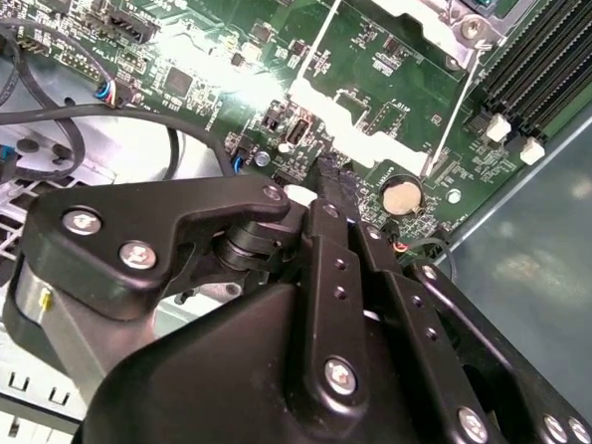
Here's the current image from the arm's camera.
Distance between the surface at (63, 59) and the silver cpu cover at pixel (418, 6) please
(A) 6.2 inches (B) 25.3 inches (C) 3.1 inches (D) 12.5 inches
(A)
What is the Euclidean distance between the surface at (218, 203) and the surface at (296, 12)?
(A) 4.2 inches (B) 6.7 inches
(A)
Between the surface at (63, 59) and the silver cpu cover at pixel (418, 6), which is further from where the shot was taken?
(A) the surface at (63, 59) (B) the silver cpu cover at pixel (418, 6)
(A)
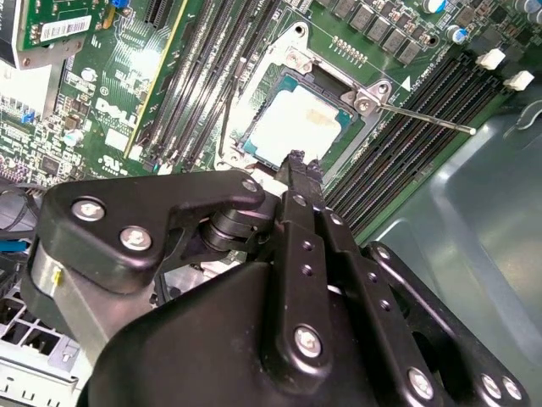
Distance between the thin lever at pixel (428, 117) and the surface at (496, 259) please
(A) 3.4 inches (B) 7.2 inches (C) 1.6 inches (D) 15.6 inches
(A)
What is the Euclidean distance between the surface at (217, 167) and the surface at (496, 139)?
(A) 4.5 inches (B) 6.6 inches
(B)
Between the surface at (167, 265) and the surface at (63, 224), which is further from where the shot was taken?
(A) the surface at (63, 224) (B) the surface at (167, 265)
(B)
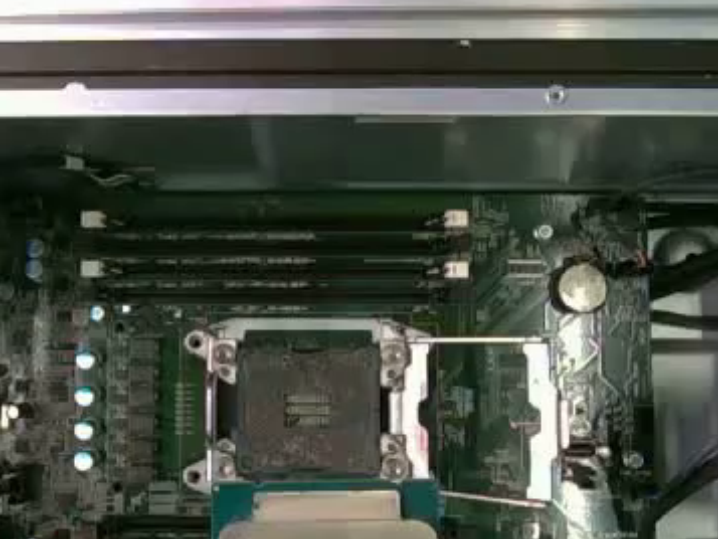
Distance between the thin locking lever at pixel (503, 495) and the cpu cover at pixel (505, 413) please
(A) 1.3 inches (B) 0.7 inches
(A)
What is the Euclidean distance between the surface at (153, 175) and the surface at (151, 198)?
0.6 inches
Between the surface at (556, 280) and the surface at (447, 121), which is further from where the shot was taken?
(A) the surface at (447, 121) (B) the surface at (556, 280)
(B)
